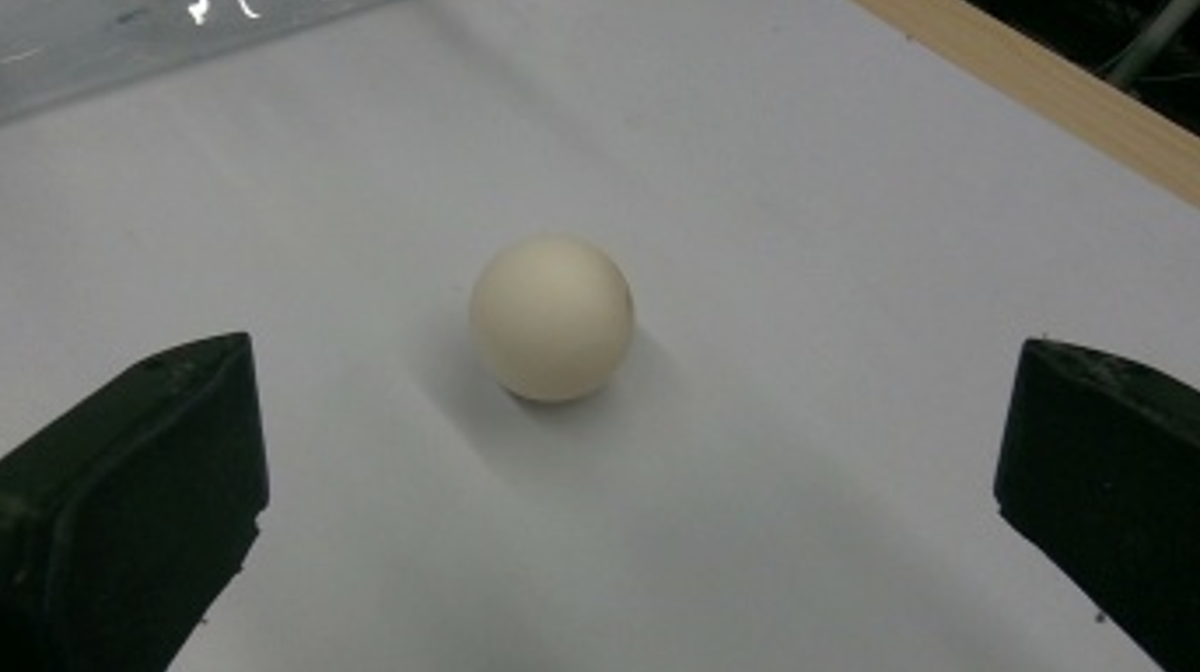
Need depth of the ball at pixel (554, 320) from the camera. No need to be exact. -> 0.17 m.
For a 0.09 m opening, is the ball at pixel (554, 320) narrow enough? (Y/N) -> Y.
